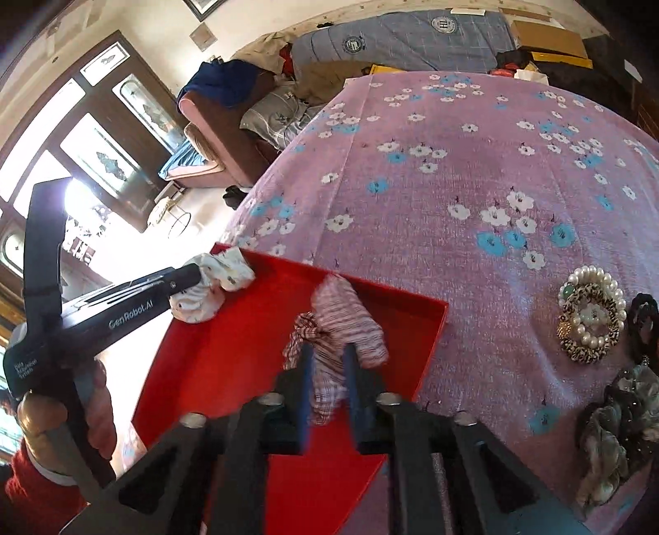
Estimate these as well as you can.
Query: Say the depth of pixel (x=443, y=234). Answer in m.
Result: Looks like 0.197 m.
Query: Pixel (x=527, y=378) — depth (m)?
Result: I'd estimate 0.121 m.
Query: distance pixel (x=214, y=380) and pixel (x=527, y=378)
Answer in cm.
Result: Roughly 26.1 cm.
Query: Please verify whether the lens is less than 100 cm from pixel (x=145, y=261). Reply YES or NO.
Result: NO
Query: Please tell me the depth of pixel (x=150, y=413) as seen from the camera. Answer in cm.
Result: About 20.8 cm from the camera.
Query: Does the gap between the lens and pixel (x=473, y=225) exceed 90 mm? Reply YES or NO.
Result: YES
